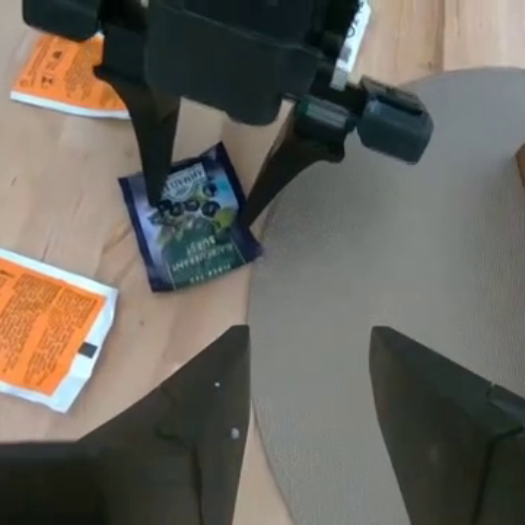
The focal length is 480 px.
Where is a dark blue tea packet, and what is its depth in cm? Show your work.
Pixel: (196, 241)
Edges: (137, 239), (244, 201)
Apparent span = √((244 - 137)² + (239 - 201)²) = 114 px
Real span ≈ 6.3 cm
Depth = focal length · real span / apparent span = 480 · 6.3 / 114 = 26.5 cm
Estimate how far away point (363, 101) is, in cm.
22.7
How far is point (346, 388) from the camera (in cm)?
24.1
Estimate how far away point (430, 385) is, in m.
0.08
